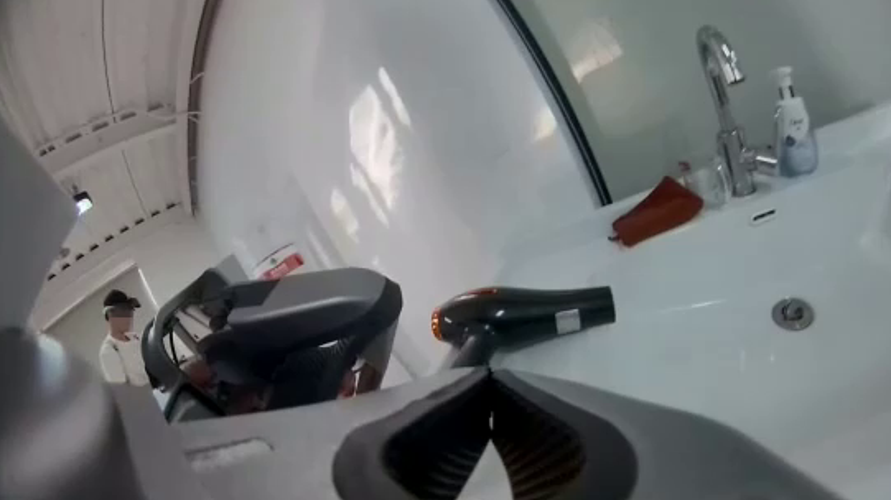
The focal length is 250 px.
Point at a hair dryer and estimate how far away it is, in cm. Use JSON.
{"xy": [522, 316], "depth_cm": 30.0}
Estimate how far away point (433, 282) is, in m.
0.824
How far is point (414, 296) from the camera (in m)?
0.909
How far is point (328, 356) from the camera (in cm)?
9.9
